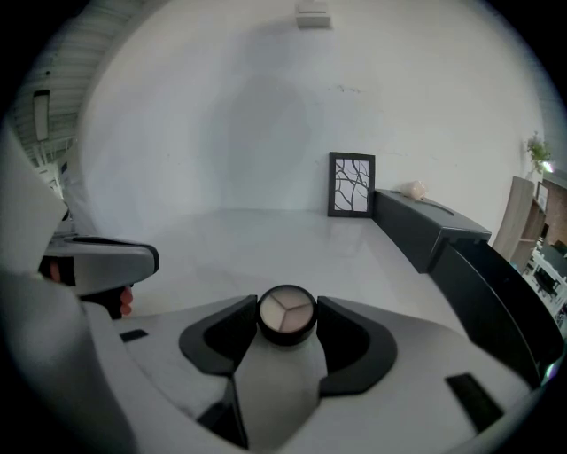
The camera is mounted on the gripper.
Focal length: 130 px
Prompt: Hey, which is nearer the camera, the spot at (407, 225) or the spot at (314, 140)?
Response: Checking the spot at (407, 225) against the spot at (314, 140), the one with less depth is the spot at (407, 225).

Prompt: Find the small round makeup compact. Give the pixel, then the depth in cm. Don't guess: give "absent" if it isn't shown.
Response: (285, 317), 9.6cm

